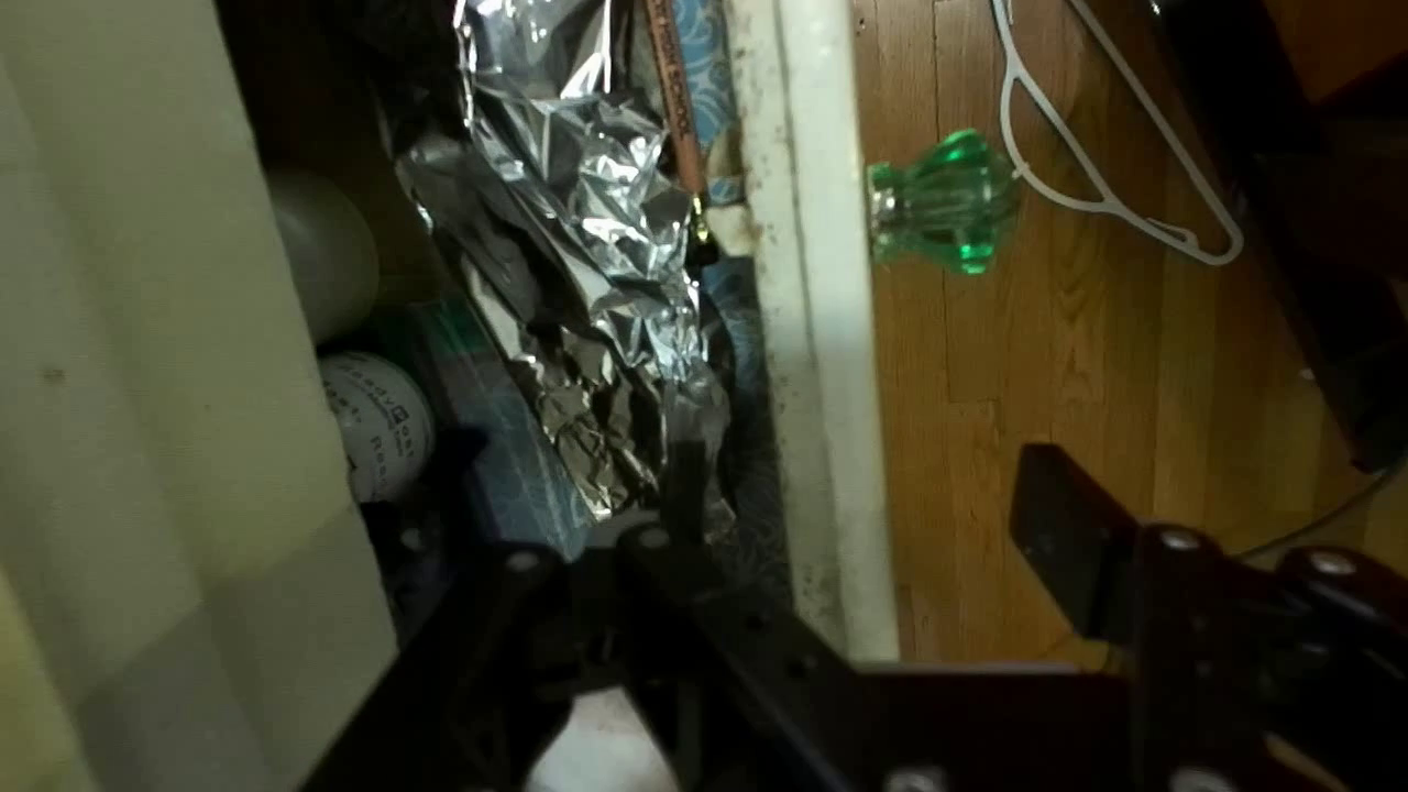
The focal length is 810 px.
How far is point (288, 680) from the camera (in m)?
0.143
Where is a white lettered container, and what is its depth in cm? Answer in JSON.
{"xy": [378, 405], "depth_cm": 24.7}
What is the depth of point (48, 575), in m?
0.098
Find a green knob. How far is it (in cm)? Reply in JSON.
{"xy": [941, 201], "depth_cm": 16.5}
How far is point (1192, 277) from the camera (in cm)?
86.6
